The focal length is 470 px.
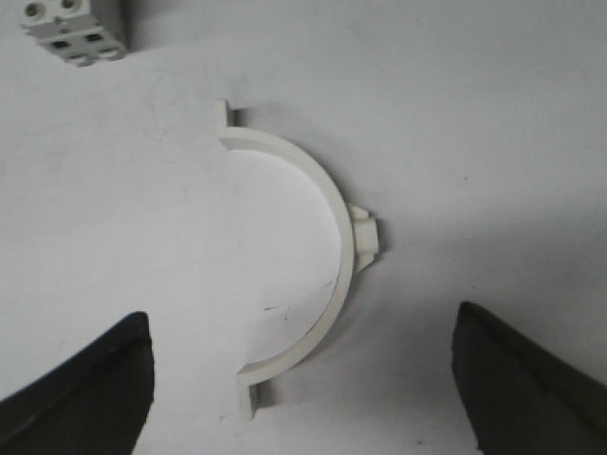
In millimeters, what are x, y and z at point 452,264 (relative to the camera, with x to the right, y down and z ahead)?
(76, 24, 234)

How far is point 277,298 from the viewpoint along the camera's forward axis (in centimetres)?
23.8

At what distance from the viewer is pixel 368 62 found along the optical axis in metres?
0.252

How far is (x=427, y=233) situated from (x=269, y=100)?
109 mm

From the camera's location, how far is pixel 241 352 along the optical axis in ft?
0.774

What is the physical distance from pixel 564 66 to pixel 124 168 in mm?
238

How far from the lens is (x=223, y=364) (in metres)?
0.236

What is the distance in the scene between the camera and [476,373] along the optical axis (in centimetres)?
10.3

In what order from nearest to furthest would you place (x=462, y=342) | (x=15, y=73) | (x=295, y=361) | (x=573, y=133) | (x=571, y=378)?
1. (x=571, y=378)
2. (x=462, y=342)
3. (x=295, y=361)
4. (x=573, y=133)
5. (x=15, y=73)

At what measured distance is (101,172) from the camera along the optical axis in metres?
0.253

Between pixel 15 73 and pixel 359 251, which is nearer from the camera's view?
pixel 359 251

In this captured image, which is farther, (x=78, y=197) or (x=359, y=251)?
(x=78, y=197)

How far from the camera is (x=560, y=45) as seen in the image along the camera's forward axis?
0.809 ft

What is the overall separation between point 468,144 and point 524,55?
57 millimetres

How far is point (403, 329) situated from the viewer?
232mm

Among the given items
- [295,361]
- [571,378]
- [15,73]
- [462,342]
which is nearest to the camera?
[571,378]

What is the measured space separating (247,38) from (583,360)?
23.7 cm

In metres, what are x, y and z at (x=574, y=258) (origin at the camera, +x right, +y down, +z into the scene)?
(0.134, 0.020, 0.231)

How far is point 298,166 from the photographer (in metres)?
0.239

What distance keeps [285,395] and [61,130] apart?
0.608 feet

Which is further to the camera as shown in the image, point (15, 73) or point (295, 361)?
point (15, 73)

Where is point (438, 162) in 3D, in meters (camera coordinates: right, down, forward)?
(0.071, -0.028, 0.242)

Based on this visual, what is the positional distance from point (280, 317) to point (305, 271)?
0.026 meters
